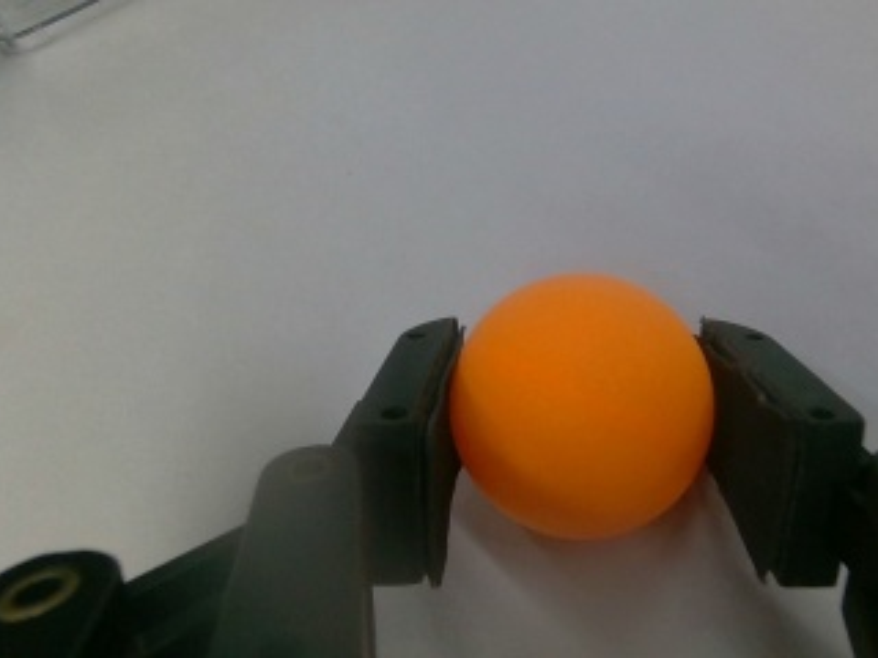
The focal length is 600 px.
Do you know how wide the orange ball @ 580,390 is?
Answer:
About 3.4 centimeters, judging by the image.
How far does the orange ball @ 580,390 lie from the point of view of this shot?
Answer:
7.1 centimeters or so.
